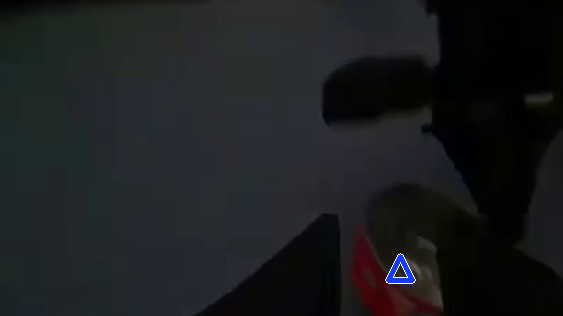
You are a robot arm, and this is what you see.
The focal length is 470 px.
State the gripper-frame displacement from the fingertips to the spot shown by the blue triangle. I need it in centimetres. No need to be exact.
2 cm right, 8 cm down and 10 cm forward.

